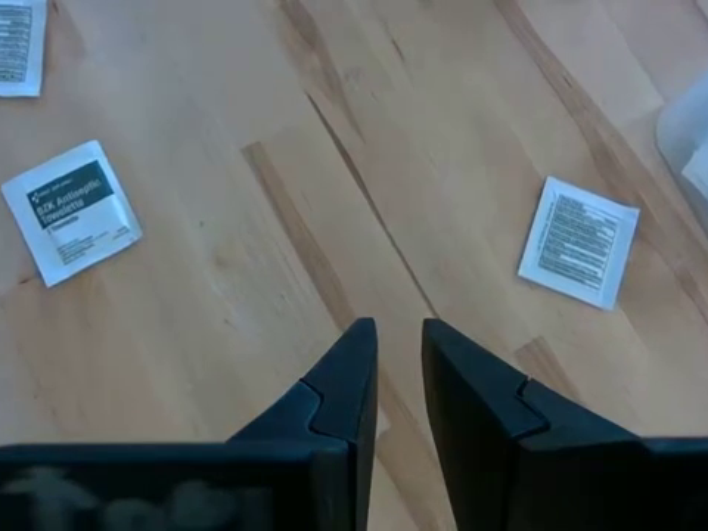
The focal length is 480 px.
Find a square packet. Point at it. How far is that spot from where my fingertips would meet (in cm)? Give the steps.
Where the fingertips would meet: pixel (410, 344), depth ≈ 10.9 cm
Square packet: pixel (67, 199), depth ≈ 22.8 cm
Forward = object depth − fingertip depth = 22.8 − 10.9 = 11.9 cm
Right of the fingertips ≈ -15.3 cm
Down from the fingertips ≈ -4.8 cm
Distance = √(forward² + right² + down²) = √(11.9² + (-15.3)² + (-4.8)²) = 20.0 cm
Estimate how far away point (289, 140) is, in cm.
24.3
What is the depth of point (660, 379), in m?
0.238
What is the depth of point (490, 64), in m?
0.259
